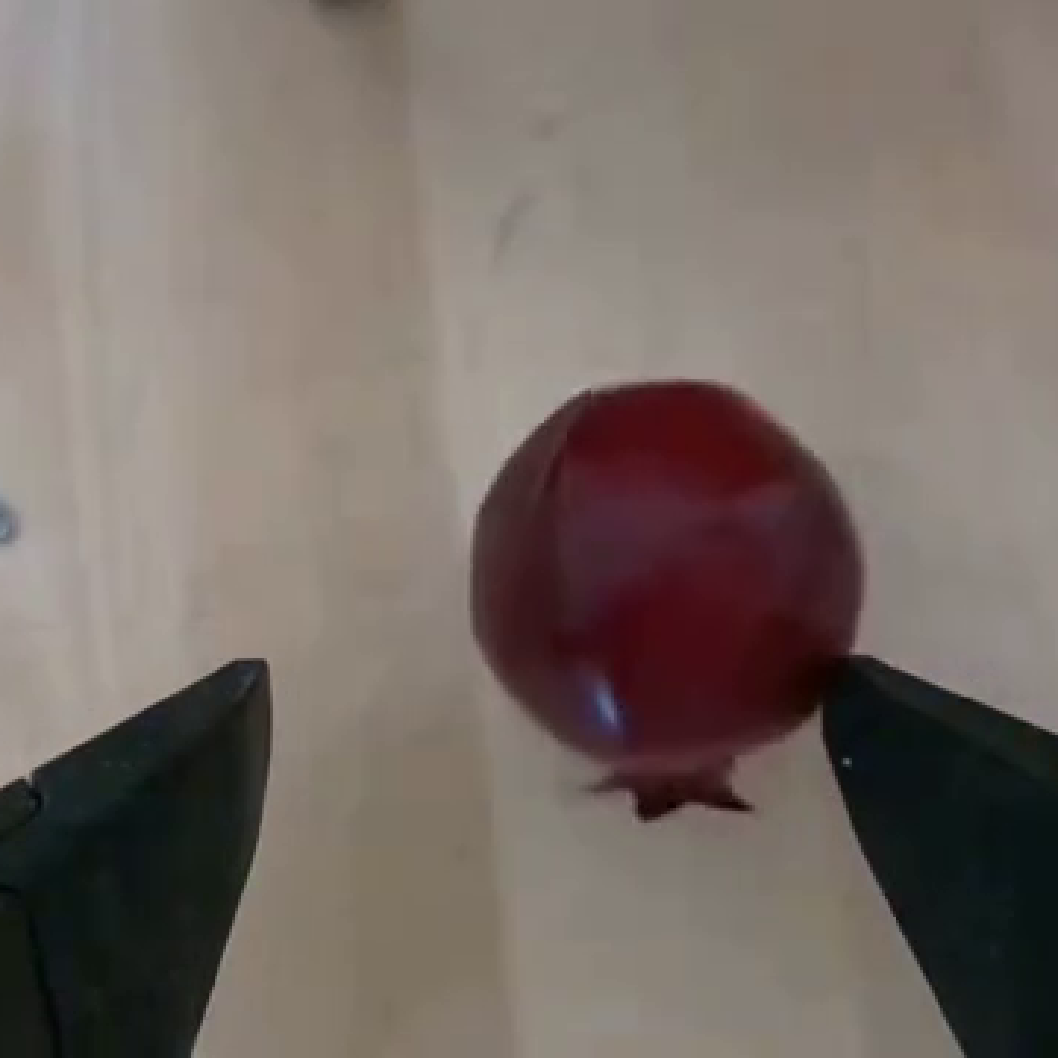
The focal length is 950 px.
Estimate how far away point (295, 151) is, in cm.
17.7
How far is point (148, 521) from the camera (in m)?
0.166
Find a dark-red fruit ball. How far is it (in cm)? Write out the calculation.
Pixel: (662, 577)
Edge pixels: (543, 724), (795, 440)
Span in pixels = sqrt((795 - 543)^2 + (724 - 440)^2) = 380 px
Physical span ≈ 4.6 cm
Distance = focal length * physical span / span in pixels = 950 * 4.6 / 380 = 11.5 cm
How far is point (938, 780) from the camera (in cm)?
8.4
